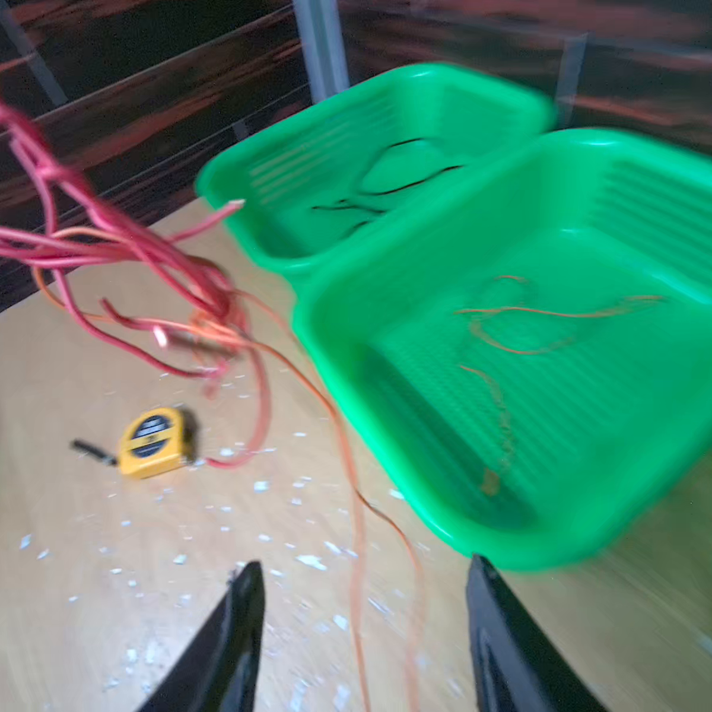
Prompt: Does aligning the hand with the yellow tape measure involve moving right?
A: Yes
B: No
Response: B

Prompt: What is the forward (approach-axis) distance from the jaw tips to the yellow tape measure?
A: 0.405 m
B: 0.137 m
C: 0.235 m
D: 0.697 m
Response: C

